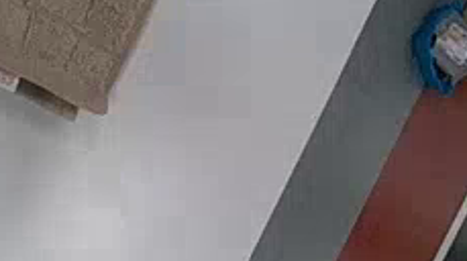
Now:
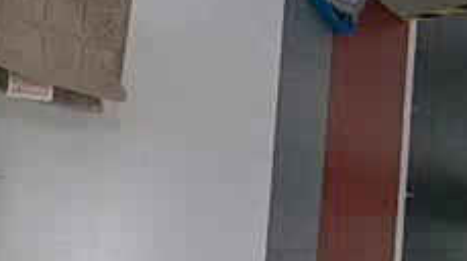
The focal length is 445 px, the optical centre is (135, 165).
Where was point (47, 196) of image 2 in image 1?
out of view
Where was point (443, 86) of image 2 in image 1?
out of view
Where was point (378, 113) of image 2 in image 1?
[439, 185]
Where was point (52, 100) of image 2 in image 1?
[15, 92]
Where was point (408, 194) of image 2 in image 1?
out of view
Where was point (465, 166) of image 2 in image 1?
out of view
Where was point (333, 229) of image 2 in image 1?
out of view
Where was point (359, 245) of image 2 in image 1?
out of view
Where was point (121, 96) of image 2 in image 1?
[102, 110]
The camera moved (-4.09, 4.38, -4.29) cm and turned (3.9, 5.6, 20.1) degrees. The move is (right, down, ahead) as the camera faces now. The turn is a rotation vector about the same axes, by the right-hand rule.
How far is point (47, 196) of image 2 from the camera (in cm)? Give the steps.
Same point in image 1: out of view, so can't triangulate
Depth by eye ~ 28.6 cm
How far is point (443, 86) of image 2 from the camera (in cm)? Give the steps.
Same point in image 1: out of view, so can't triangulate
Depth by eye ~ 298.4 cm
